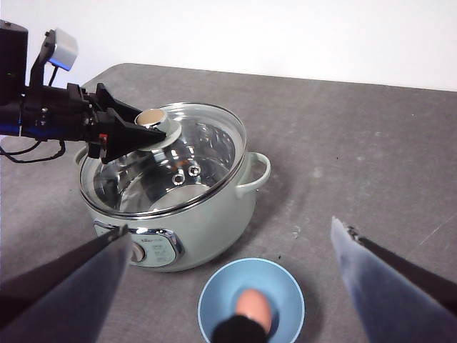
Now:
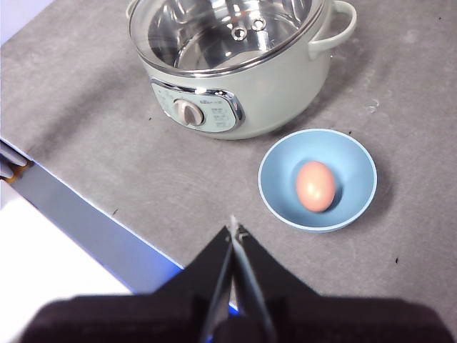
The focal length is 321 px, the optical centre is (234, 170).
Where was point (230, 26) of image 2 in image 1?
[169, 168]
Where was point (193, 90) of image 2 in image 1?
[135, 230]
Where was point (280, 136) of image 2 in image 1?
[217, 266]
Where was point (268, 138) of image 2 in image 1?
[206, 268]
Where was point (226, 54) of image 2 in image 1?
[166, 191]
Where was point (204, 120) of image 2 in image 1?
[145, 256]
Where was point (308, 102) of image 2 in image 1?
[240, 232]
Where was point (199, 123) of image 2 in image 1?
[140, 260]
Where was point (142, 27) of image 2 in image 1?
[88, 174]
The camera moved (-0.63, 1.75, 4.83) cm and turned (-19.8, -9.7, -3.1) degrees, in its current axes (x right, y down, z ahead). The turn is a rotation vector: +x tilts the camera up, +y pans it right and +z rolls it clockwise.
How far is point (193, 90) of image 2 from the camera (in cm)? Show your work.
Match in image 1: (135, 230)
Lens distortion: small
Without the rotation = (135, 230) rotated by (19.8, 9.7, 3.1) degrees = (193, 114)
Parallax in y = 114 − 90 = 24 px
Pixels from centre = 114 − 170 = -56 px
Depth = (focal length × move down − pixels from centre × move ahead) / parallax = (321 × 1.75 − (-56) × 4.83) / 24 = (561.75 − (-270.48)) / 24 = 832.23 / 24 = 34.7 cm
